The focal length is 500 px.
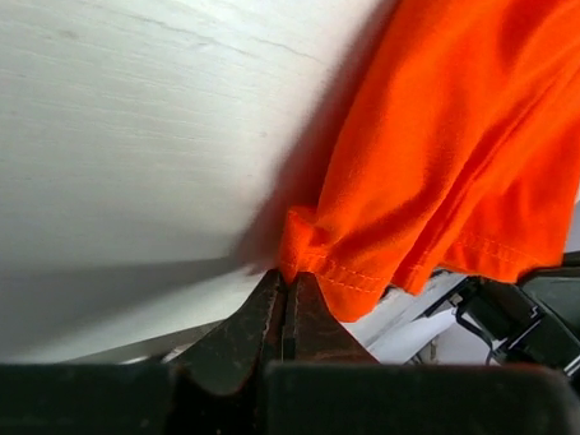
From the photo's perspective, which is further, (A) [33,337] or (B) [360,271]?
(B) [360,271]

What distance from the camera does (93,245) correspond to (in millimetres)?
100

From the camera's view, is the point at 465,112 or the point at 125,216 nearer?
the point at 125,216

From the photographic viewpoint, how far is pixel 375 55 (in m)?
0.109

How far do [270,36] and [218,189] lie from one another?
1.50 inches

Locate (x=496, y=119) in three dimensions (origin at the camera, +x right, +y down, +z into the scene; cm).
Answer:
(7.3, -3.5, 17.4)

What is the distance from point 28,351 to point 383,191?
9.6cm

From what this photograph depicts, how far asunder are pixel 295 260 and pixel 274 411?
0.109m

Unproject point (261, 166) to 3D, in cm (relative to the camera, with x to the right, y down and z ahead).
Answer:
(-0.6, -1.2, 11.5)

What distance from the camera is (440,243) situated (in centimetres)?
19.3

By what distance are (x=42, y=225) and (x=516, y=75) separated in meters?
0.125

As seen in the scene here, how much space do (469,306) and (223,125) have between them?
19.77 inches

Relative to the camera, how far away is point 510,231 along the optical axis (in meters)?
0.246

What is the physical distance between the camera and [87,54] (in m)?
0.068

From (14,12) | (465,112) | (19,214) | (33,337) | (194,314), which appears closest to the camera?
(14,12)

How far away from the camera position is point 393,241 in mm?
155

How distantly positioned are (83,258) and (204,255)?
0.035m

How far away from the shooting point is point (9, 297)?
0.315 ft

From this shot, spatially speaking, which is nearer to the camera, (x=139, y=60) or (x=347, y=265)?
(x=139, y=60)

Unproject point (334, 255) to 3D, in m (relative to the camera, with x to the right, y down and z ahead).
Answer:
(0.014, 0.012, 0.152)

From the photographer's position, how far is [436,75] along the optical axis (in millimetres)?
117

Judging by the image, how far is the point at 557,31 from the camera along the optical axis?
13.5 centimetres

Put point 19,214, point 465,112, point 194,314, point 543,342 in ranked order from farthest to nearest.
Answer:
point 543,342
point 194,314
point 465,112
point 19,214
